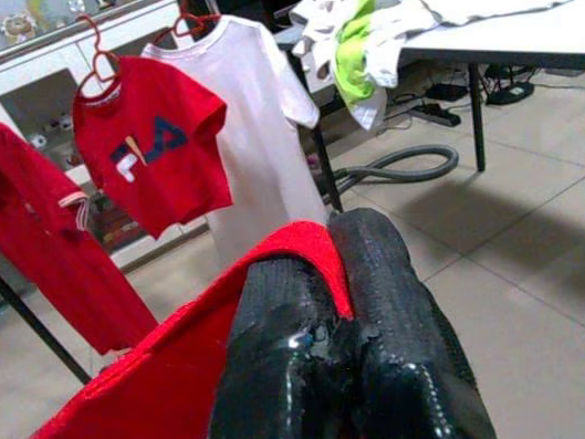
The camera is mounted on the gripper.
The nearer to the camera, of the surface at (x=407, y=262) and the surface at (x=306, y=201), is the surface at (x=407, y=262).
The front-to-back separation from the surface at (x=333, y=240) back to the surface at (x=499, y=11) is 50.8 cm.
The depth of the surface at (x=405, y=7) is 65.0 cm.
